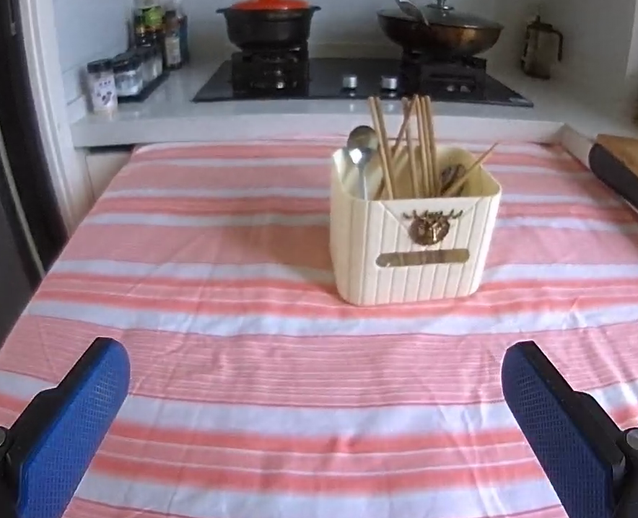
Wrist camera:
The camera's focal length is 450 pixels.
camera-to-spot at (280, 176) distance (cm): 70.4
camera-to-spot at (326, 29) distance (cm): 121.7
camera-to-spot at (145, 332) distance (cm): 42.4
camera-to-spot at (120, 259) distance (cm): 51.4
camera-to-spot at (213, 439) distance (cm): 33.3
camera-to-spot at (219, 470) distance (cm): 31.0
